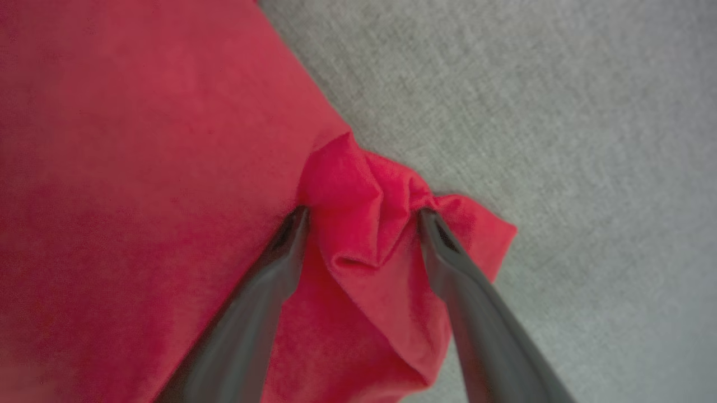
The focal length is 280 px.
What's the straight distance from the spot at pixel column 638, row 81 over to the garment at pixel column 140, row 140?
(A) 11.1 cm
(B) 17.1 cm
B
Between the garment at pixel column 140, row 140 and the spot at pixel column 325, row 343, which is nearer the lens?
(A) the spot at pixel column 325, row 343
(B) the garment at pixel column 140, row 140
B
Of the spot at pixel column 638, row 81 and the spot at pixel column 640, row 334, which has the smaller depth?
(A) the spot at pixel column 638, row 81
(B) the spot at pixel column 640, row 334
A
